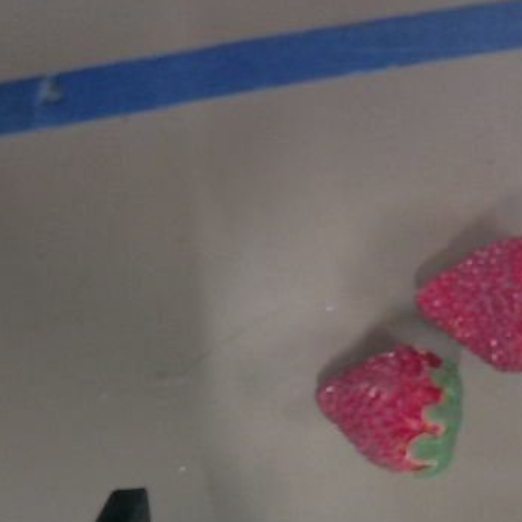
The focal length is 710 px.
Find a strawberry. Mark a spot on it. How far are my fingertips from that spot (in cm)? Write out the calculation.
Where the fingertips would meet: pixel (352, 506), depth ≈ 15.9 cm
Strawberry: pixel (396, 404), depth ≈ 16.5 cm
Ahead = object depth - fingertip depth = 16.5 - 15.9 = 0.6 cm
Right of the fingertips ≈ 1.1 cm
Down from the fingertips ≈ -2.2 cm
Total distance = sqrt(ahead^2 + right^2 + down^2) = sqrt(0.6^2 + 1.1^2 + (-2.2)^2) = 2.5 cm
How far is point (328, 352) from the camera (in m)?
0.18
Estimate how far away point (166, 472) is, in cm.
19.3
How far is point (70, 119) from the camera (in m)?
0.14
